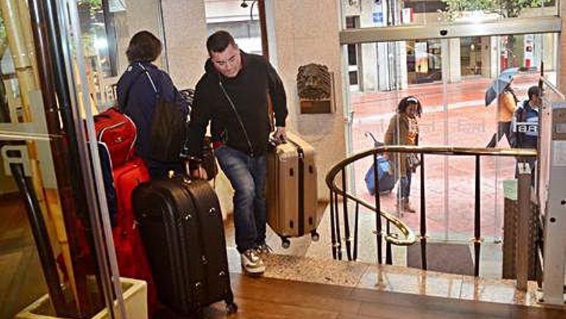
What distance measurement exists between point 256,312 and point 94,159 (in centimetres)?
147

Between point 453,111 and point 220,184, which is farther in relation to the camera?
point 453,111

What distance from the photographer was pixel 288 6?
226 inches

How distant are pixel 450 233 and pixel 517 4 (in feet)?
8.31

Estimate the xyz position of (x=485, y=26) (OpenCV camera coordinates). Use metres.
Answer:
(1.98, -1.30, 5.44)

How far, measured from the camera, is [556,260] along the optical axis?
2.54 meters

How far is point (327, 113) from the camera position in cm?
593

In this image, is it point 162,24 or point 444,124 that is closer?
point 162,24

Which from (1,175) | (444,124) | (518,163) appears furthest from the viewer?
(444,124)

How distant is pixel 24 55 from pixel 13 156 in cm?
29

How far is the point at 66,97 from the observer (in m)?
1.38

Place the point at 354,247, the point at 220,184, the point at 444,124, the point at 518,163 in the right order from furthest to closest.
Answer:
the point at 444,124 → the point at 220,184 → the point at 354,247 → the point at 518,163

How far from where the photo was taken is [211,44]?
2.84m

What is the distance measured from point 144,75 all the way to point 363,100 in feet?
12.8

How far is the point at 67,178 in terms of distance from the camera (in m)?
1.51

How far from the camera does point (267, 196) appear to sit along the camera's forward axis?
11.1ft

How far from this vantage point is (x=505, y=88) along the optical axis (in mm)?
6055

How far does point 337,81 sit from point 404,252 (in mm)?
1888

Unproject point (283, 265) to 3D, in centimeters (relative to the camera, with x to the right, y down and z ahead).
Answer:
(1, 60, 318)

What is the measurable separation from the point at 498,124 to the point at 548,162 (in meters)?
3.95

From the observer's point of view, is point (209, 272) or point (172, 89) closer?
point (209, 272)

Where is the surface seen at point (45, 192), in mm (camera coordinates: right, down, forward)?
(-703, 97, 1646)

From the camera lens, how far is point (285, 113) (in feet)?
10.6
